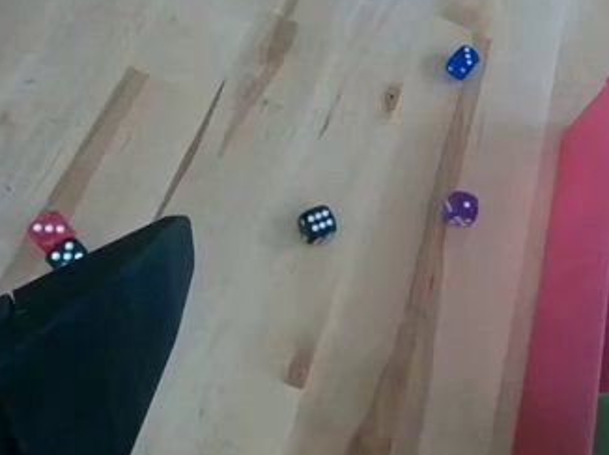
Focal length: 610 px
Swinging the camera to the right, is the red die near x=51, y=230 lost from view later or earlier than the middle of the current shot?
Earlier
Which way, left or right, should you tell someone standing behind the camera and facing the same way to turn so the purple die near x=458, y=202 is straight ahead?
Right
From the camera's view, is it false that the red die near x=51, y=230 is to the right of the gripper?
Yes
